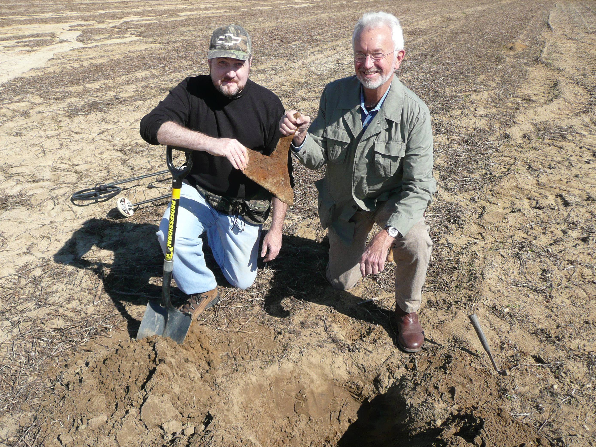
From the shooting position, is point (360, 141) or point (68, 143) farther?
point (68, 143)

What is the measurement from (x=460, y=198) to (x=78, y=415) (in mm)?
3873

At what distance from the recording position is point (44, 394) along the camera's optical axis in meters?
2.51

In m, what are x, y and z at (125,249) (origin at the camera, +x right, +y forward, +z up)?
(-1.50, 3.74, -0.23)

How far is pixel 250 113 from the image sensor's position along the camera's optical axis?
2947 mm

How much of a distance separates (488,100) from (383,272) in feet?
17.0

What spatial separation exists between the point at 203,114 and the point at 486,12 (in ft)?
69.6

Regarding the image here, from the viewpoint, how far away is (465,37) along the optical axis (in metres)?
13.1

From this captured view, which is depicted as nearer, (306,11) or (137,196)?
(137,196)

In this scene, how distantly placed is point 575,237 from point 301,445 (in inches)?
121

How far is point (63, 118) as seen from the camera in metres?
6.34

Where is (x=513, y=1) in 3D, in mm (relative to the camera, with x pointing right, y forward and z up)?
(13117, 26177, 13523)

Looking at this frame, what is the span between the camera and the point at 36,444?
225cm

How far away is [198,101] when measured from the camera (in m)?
2.87

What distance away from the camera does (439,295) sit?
3276 millimetres

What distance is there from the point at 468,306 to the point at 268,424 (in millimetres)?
1676

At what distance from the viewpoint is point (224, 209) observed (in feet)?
10.2

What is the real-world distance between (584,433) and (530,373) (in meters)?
0.42

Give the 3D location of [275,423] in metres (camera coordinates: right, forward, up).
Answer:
(-0.13, 2.49, -1.17)

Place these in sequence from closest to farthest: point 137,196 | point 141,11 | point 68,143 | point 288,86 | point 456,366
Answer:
1. point 456,366
2. point 137,196
3. point 68,143
4. point 288,86
5. point 141,11

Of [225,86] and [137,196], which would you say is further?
[137,196]

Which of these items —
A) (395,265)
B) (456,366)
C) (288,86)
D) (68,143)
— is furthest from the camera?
(288,86)

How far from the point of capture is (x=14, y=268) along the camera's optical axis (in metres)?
3.51
